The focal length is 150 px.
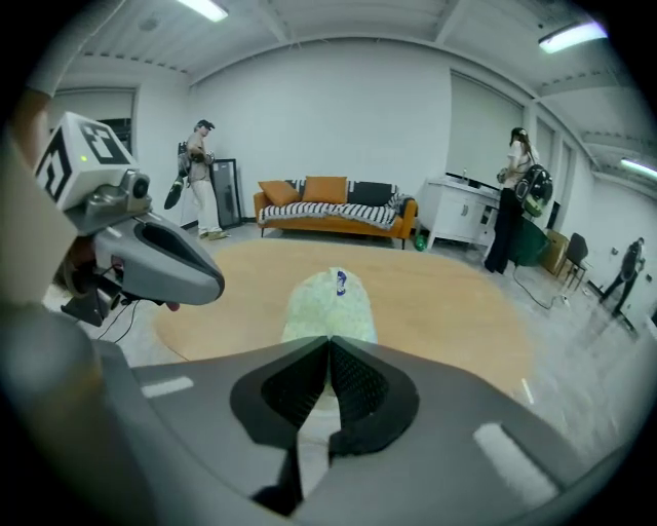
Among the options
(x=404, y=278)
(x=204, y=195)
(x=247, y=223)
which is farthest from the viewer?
(x=247, y=223)

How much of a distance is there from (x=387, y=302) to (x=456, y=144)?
99.72 inches

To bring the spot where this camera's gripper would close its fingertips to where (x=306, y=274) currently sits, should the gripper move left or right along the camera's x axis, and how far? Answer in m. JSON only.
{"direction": "left", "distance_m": 0.060}

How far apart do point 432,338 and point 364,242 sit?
5.046ft

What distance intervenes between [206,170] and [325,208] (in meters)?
1.809

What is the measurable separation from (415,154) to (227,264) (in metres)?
2.223

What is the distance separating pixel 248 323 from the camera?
0.847 feet

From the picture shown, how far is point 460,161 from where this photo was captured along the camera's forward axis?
5.071 feet

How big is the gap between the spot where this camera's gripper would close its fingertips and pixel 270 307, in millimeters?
227

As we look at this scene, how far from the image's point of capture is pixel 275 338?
0.237m

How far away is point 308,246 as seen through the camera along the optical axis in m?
0.558

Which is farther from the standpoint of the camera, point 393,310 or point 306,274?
point 306,274

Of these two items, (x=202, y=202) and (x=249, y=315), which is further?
(x=202, y=202)

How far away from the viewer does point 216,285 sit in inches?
3.81

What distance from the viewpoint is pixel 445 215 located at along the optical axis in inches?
57.17

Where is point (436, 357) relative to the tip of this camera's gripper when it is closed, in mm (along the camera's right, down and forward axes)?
(184, 108, 102)

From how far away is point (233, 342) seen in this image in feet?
0.717

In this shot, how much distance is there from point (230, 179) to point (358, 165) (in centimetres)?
185.7

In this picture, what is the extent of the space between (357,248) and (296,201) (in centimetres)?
155.8

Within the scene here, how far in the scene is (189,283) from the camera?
0.079 metres

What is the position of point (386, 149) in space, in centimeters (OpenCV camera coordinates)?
(67.3, -138.5, 161.1)

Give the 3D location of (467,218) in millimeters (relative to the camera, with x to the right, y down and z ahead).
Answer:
(1548, -497, 1403)

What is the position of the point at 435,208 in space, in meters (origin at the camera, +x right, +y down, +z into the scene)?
(1.160, -0.601, 1.495)

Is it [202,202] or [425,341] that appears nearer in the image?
[425,341]

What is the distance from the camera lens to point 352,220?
4.838 feet

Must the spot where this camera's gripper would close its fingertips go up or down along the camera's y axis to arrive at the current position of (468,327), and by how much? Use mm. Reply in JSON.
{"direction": "down", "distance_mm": 87}

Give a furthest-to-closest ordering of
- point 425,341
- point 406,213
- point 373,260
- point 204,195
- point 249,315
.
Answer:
point 204,195
point 406,213
point 373,260
point 249,315
point 425,341
